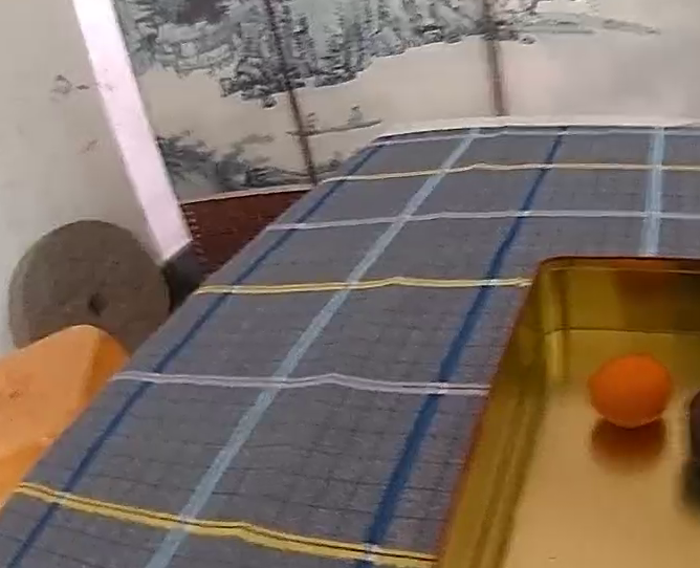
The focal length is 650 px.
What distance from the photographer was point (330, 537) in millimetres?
270

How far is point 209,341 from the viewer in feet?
1.483

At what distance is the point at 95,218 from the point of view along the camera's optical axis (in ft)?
5.639

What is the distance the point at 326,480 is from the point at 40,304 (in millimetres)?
1400

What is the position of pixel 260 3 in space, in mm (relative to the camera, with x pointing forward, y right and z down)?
(1409, -233, -659)

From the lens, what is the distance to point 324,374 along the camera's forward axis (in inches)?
14.78

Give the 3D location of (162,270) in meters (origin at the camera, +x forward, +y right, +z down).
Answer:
(1.900, -0.566, -0.055)

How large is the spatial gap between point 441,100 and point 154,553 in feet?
3.999

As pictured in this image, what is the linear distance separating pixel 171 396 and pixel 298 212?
27.0 centimetres

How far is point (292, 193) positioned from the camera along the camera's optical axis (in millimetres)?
1667

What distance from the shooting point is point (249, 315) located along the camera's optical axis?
467 mm

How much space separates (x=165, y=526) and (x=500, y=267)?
27.4cm

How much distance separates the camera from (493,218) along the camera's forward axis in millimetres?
508

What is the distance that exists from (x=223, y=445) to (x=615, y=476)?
208mm

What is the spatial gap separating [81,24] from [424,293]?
1.631 metres

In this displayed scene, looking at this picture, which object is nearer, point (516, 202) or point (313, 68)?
point (516, 202)

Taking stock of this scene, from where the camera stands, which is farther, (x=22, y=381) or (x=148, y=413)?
(x=22, y=381)

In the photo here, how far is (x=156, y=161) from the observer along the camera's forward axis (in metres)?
1.796

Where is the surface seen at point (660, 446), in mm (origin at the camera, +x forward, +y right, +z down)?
(260, 140, 71)

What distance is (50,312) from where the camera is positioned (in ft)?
4.899

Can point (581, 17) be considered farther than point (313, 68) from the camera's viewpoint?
No

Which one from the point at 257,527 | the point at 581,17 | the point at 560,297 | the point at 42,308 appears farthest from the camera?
the point at 42,308

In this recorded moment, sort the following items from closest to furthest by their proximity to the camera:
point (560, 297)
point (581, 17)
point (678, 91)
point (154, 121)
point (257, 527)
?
point (257, 527) → point (560, 297) → point (678, 91) → point (581, 17) → point (154, 121)
